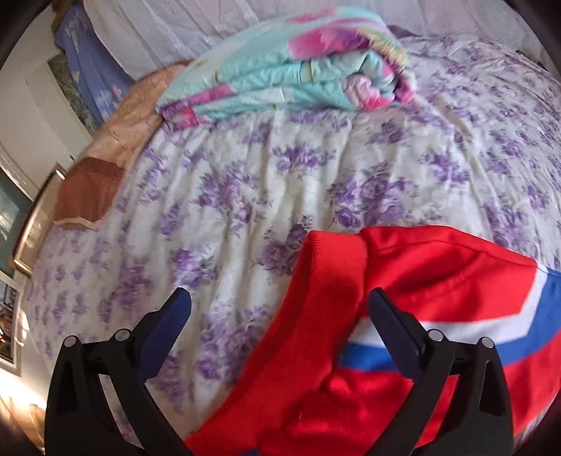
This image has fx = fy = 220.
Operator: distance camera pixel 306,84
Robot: 0.251 meters
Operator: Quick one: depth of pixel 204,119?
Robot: 0.335 meters
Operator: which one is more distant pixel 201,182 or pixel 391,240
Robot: pixel 201,182
